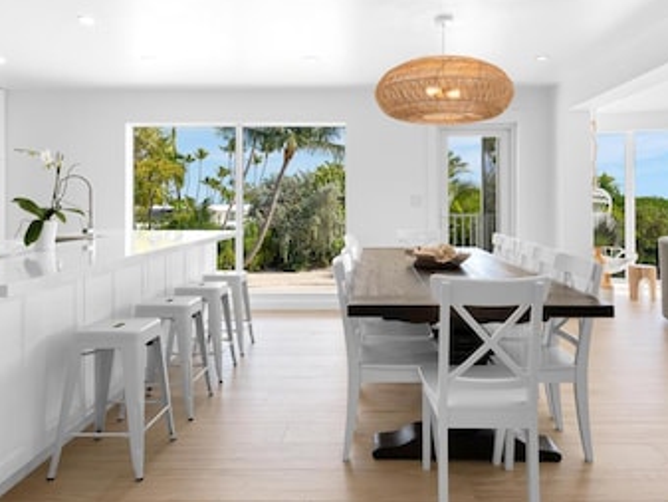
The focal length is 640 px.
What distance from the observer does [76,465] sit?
116 inches

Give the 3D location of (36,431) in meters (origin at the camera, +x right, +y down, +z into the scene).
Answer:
(-1.28, 0.78, 2.86)

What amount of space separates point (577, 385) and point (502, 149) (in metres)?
4.81

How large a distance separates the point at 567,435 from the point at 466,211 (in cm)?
429

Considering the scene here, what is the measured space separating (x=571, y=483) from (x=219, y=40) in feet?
13.2

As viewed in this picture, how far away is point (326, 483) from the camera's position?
8.90ft

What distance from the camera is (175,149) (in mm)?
7642

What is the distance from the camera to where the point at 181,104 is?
715cm

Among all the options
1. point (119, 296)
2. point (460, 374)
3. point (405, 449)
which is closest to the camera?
point (460, 374)

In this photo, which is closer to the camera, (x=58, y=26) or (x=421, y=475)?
(x=421, y=475)

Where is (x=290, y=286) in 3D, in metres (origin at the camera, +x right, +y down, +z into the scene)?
(-0.51, 0.42, 7.71)

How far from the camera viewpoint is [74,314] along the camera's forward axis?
10.6ft

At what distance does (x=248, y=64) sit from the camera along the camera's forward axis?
19.3ft

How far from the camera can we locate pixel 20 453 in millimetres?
2731

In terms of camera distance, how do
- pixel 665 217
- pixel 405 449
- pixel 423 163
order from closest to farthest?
pixel 405 449, pixel 423 163, pixel 665 217

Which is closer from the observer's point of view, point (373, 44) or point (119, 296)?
point (119, 296)

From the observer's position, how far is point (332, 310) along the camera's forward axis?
276 inches

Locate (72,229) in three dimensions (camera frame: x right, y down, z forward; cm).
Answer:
(-297, -26, 738)

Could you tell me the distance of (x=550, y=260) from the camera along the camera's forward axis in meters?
3.61

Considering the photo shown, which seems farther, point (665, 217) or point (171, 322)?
point (665, 217)

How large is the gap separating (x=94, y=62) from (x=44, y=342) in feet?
12.3

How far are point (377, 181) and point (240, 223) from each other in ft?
5.36

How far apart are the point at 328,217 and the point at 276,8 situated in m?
3.62
